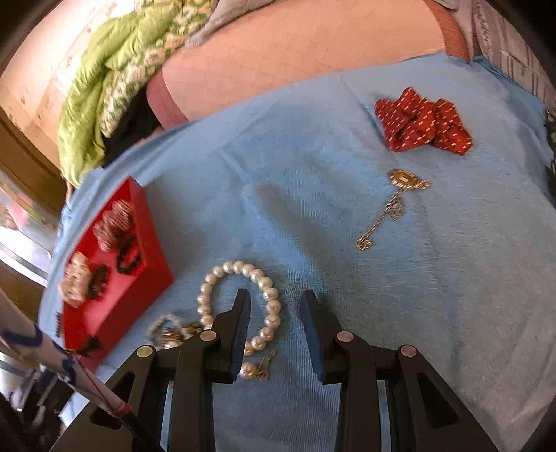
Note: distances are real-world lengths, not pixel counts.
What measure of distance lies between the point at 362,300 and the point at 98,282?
333 millimetres

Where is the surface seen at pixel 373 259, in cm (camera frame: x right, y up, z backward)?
(6.4, -1.3, -12.5)

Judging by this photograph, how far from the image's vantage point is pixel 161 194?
27.0 centimetres

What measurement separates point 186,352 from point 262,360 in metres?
0.069

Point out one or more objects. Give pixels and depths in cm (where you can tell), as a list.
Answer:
- red dotted scrunchie [421, 124]: 12.2 cm
- gold chain necklace [391, 204]
- pearl bracelet [270, 294]

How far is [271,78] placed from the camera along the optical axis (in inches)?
13.12

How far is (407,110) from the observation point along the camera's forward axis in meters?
0.137

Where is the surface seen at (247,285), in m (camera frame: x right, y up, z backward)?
(-0.019, -0.033, -0.151)

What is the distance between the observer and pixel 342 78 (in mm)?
261

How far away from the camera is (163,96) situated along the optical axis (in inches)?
14.11

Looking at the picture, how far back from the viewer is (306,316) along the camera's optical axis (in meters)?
0.102

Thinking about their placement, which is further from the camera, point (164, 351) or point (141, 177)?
point (141, 177)

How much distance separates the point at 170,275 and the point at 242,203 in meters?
0.095

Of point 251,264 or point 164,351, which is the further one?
point 251,264

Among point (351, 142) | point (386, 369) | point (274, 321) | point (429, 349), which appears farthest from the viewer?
point (351, 142)

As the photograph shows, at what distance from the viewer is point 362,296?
0.386 ft

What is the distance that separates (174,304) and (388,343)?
16.8 centimetres

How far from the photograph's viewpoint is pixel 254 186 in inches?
7.78
